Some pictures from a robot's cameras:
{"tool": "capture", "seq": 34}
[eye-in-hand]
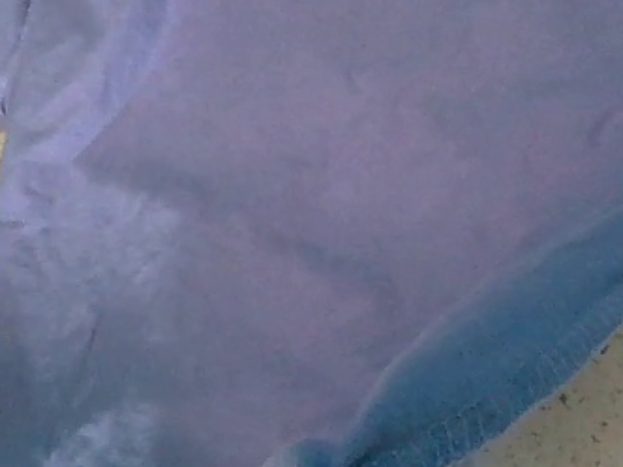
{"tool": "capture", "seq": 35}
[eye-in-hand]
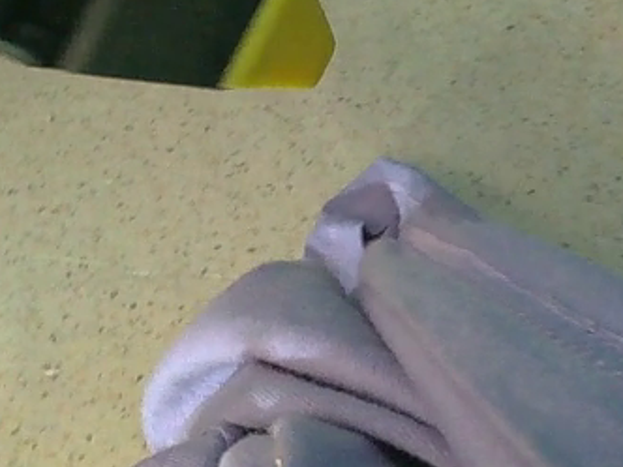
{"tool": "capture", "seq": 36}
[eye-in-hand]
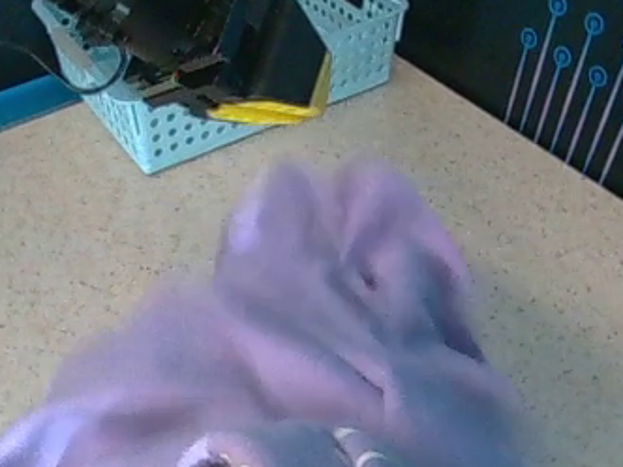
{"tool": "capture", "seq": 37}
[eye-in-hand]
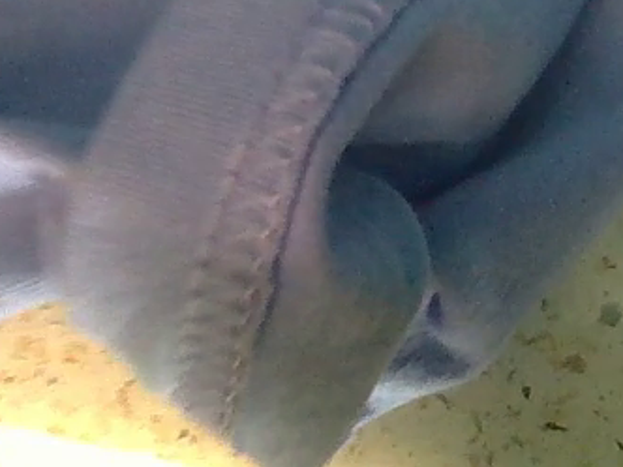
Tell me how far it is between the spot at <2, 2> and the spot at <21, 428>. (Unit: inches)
3.4 inches
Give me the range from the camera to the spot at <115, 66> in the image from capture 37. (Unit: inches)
5.5 inches
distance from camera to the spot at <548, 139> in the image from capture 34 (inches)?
14.4 inches
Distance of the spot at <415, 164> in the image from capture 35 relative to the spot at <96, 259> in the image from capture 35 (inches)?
7.2 inches
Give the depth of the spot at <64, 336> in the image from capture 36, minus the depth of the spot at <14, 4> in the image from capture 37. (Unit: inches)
14.3 inches
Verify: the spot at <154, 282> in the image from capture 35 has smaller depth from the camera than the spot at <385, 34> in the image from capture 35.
Yep
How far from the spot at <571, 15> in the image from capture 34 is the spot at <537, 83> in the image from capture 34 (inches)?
1.6 inches
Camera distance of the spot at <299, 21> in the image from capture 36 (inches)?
14.8 inches
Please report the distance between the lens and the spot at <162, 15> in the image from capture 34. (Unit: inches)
20.7 inches
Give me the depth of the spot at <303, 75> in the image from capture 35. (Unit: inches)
7.6 inches
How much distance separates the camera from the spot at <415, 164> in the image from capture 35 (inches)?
16.0 inches
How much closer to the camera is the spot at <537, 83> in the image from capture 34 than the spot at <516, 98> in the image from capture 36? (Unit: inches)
11.7 inches
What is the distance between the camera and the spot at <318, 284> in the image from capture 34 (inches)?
15.7 inches
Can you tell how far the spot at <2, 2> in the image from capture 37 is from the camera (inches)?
5.7 inches
